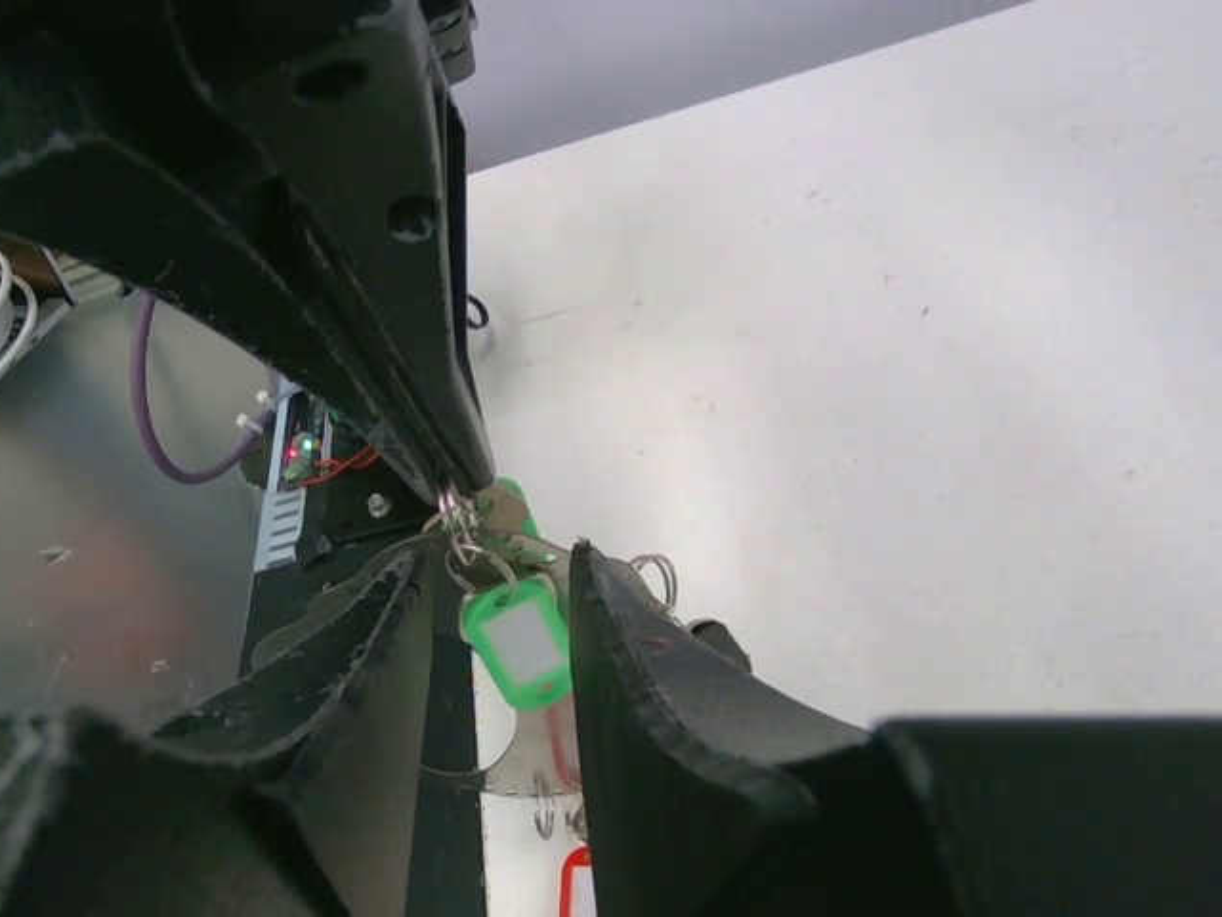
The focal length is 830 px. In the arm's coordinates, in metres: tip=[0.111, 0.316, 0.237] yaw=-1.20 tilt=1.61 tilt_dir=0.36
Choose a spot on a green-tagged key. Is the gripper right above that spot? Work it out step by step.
Green-tagged key: at (518, 644)
Going straight down, the gripper lands at: (500, 564)
Error right in the image ≈ -0.006 m, after correcting for the viewing angle (in raw pixels, the point is right of the landing spot)
Error up in the image ≈ 0.002 m
Image right, in the arm's axes = (cos(yaw), sin(yaw)) = (cos(-1.20), sin(-1.20)) = (0.362, -0.932)
Image up, in the arm's axes = (-sin(yaw), cos(yaw)) = (0.932, 0.362)
Move = error right × image right + error up × image up = -0.006 × (0.362, -0.932) + 0.002 × (0.932, 0.362) = (0.000, 0.006) m
Goal = tip + move = (0.111, 0.316) + (0.000, 0.006) = (0.111, 0.322) m
Length of the move = √(0.000² + 0.006²) = 0.006 m
Lined up (within 0.02 m)? 0.006 < 0.02, so yes
